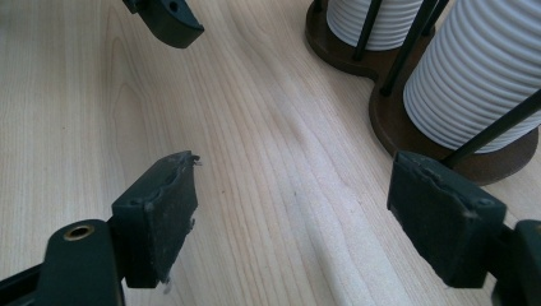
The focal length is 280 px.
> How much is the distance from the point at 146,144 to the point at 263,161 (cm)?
8.7 cm
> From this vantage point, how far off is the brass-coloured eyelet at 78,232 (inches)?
2.6 in
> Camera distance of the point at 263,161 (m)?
0.191 m
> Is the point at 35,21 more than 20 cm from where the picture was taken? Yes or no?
yes
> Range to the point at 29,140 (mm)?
208 mm
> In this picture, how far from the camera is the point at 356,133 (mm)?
199 mm
